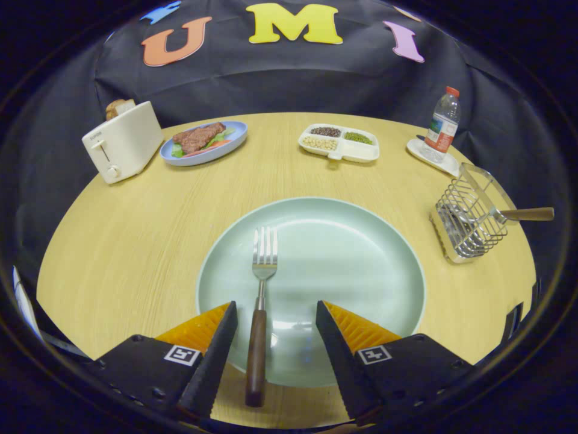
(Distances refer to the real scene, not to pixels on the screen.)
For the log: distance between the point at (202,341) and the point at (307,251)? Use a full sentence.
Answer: The point at (202,341) and the point at (307,251) sit about 13.8 centimetres from each other.
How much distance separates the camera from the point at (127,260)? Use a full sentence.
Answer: The point at (127,260) has a depth from the camera of 17.6 centimetres.
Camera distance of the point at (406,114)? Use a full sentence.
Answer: In this image, the depth of the point at (406,114) is roughly 62.8 centimetres.
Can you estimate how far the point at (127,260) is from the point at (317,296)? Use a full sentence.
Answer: Taking depth into account, the point at (317,296) and the point at (127,260) are 23.4 centimetres apart.
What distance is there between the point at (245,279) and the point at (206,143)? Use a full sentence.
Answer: The distance from the point at (245,279) to the point at (206,143) is 32.5 centimetres.
